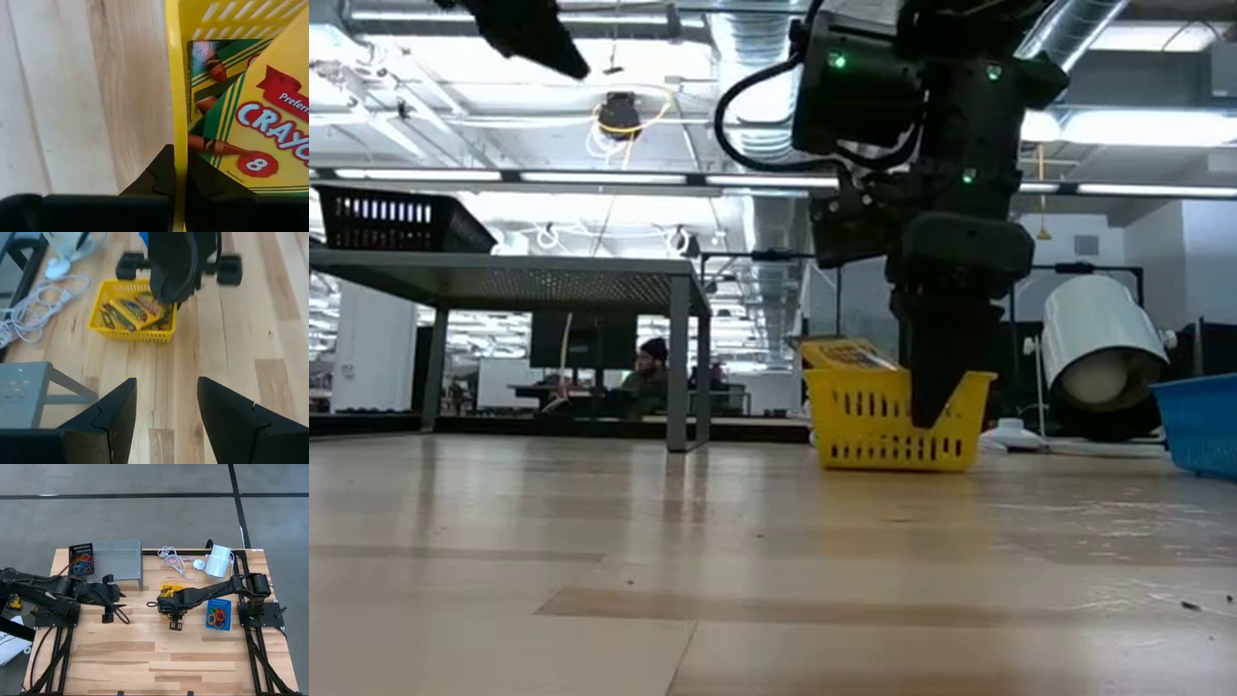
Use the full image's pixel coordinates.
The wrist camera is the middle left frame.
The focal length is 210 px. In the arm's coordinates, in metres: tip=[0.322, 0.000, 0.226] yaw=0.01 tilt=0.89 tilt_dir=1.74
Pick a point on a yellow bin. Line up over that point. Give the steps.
Yellow bin: pixel (133, 313)
Spot straight below the gripper: (188, 441)
Offset right in the picture ≈ -0.074 m
Offset up in the picture ≈ 0.199 m
Picture right, in the arm's axes = (cos(yaw), sin(yaw)) = (cos(0.01), sin(0.01)) = (1.000, 0.010)
Picture up, in the arm's axes = (-sin(yaw), cos(yaw)) = (-0.010, 1.000)
Move = offset right × picture right + offset up × picture up = -0.074 × (1.000, 0.010) + 0.199 × (-0.010, 1.000) = (-0.076, 0.198) m
New position = tip + move = (0.322, 0.000) + (-0.076, 0.198) = (0.246, 0.198) m
Distance to move = √((-0.076)² + 0.198²) = 0.212 m
Lined up before the move (within 0.02 m)? 0.212 ≥ 0.02, so no
